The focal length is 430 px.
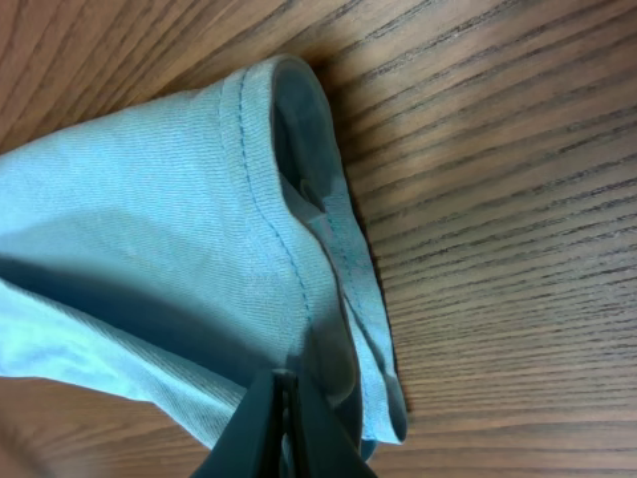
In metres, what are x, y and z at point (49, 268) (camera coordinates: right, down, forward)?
(-0.115, 0.013, 0.175)

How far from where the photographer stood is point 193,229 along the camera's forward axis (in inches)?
5.21

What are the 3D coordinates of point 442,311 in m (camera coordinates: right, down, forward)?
(0.041, 0.024, 0.148)

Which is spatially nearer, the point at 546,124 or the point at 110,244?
the point at 546,124

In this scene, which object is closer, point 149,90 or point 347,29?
point 347,29

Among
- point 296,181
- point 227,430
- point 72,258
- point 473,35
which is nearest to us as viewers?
point 227,430

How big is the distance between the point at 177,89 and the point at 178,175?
0.117 feet

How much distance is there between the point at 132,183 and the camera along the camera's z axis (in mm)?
134

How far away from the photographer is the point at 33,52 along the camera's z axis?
0.153 metres

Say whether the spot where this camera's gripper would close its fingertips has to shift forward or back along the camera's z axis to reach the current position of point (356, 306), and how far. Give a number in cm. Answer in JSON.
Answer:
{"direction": "forward", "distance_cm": 6.1}

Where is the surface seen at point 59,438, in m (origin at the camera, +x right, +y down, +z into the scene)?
(-0.267, 0.206, 0.421)

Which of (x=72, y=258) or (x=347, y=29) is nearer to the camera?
(x=347, y=29)

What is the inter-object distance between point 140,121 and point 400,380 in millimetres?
135

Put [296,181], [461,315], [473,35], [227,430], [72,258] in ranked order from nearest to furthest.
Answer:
[227,430] < [473,35] < [296,181] < [461,315] < [72,258]

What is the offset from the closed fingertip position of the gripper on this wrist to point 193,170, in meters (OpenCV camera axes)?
(-0.027, -0.054, 0.024)

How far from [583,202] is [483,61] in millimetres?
44

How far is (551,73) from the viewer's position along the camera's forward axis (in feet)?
0.329

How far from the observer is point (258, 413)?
0.233 ft

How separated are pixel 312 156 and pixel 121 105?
7.9 centimetres

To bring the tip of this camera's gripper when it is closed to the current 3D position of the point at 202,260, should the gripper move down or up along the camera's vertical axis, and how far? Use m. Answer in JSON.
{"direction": "up", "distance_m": 0.027}

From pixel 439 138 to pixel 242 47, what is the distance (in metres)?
0.062

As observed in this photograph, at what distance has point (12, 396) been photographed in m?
0.406

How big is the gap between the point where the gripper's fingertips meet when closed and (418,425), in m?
0.113

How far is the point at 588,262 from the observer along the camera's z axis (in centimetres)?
12.1

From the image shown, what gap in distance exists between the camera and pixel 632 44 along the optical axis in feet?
0.305

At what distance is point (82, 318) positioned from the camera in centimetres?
17.6
